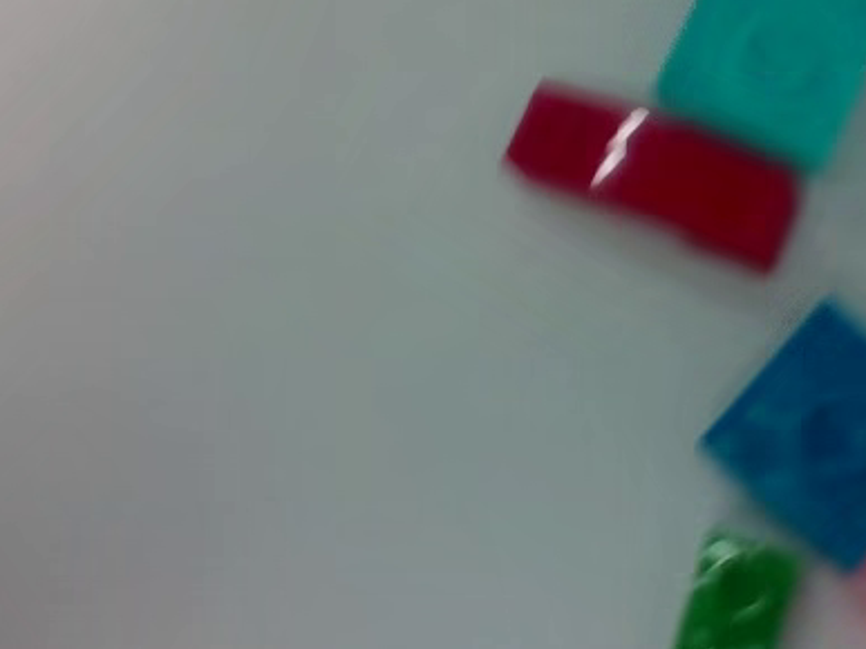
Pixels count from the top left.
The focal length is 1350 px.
[request] For the teal block at column 784, row 32 to be kept by the crop, which half of the frame should be trimmed off, left or right?
[reply] Left
[request] Suppose a robot drags the small red block at column 609, row 153 a little to the right. Relative to the image, is that toward the centre or away from the centre?
[reply] Away from the centre
[request] Would cropping away the left half of this picture keep the teal block at column 784, row 32 in view?
[reply] Yes
[request] After turning the picture upside down, would the teal block at column 784, row 32 end up nearer the top edge than the small red block at column 609, row 153?
[reply] No
